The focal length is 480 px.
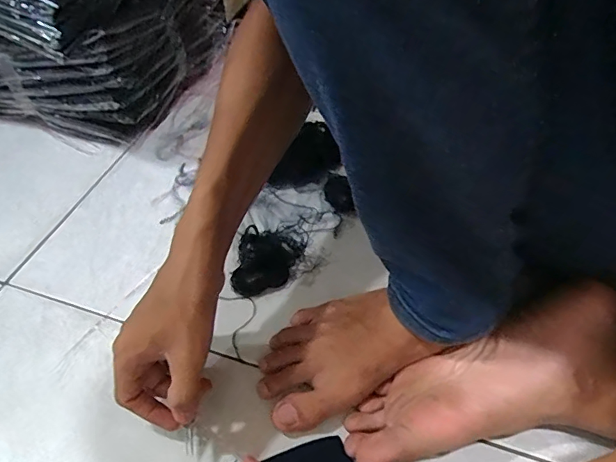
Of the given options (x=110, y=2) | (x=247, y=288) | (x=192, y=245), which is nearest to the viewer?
(x=192, y=245)

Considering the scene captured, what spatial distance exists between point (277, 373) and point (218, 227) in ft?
0.444

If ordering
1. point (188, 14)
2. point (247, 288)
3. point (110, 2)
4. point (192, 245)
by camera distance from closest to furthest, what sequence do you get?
point (192, 245) → point (247, 288) → point (110, 2) → point (188, 14)

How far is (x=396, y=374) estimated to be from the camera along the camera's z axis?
1.250 feet

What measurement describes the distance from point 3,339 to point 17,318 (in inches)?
0.91

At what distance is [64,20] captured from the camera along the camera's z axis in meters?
0.480

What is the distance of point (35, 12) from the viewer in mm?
466

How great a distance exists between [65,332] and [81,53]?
29.9cm

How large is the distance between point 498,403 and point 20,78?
2.064 feet

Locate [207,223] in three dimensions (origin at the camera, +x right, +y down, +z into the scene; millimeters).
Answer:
(-72, -5, 335)

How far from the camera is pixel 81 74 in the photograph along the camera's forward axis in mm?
542

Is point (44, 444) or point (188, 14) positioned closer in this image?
point (44, 444)

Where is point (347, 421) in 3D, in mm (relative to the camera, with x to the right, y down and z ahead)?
(31, 149, 369)

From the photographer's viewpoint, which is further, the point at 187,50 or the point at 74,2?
the point at 187,50

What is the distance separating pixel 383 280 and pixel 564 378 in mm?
175

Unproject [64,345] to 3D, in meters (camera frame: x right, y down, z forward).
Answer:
(-0.224, 0.105, 0.415)

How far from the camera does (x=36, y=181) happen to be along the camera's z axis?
22.27 inches

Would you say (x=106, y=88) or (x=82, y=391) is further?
(x=106, y=88)

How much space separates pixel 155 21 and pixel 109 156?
178 millimetres

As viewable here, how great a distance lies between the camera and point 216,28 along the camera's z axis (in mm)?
755

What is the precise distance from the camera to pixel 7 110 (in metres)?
0.630

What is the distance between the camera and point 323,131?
59.2 centimetres

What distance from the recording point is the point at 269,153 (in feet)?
1.267
